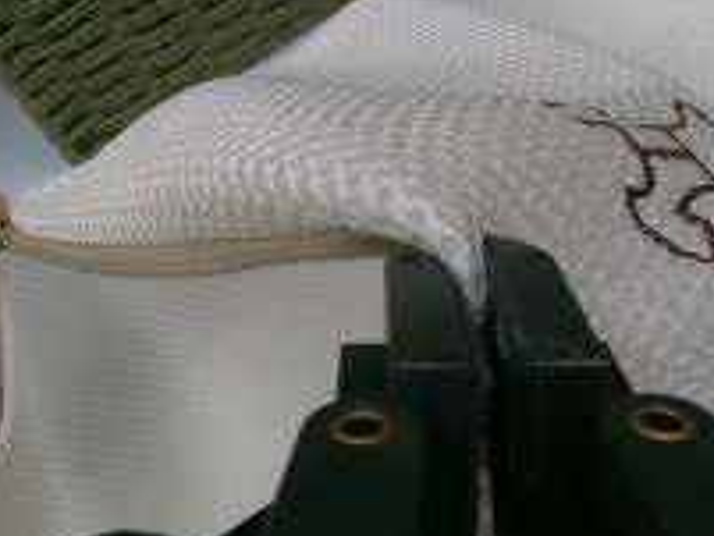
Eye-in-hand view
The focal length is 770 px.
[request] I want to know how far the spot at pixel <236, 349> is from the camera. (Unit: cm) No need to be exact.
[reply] 26 centimetres
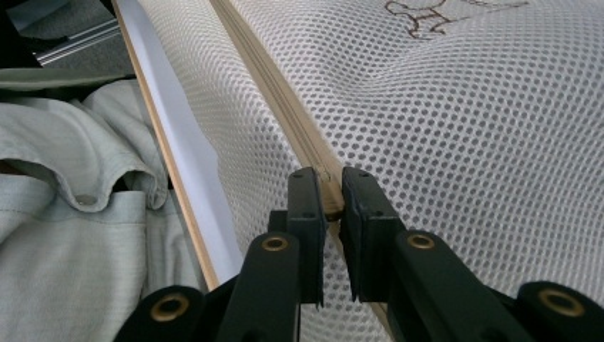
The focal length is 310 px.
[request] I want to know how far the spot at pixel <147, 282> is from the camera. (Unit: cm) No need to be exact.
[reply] 24 centimetres
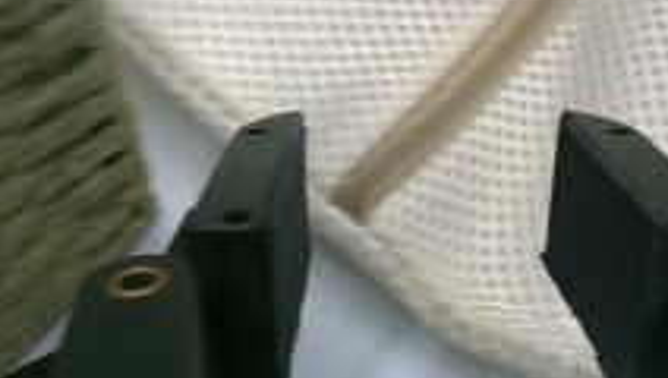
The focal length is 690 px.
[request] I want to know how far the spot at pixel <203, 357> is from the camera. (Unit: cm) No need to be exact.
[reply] 7 centimetres
